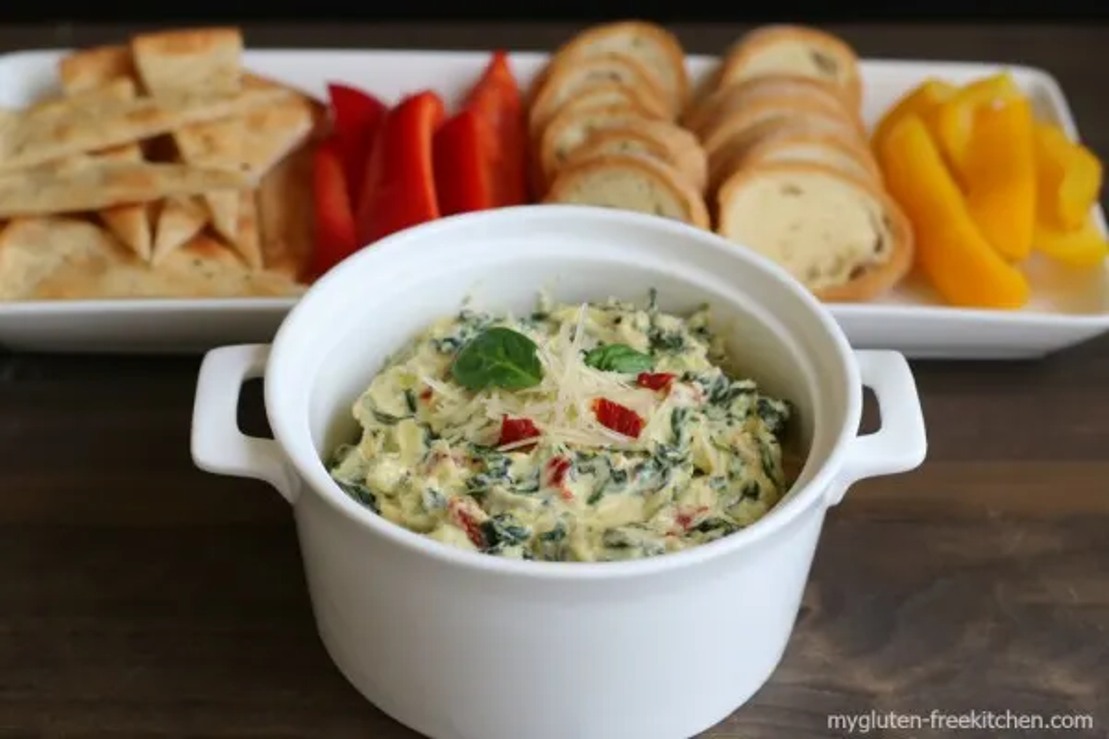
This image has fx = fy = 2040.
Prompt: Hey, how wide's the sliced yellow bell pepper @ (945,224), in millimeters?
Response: 19 mm

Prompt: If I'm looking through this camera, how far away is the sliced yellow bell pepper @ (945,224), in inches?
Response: 24.6 in

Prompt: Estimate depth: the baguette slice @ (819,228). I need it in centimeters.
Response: 63.1 cm

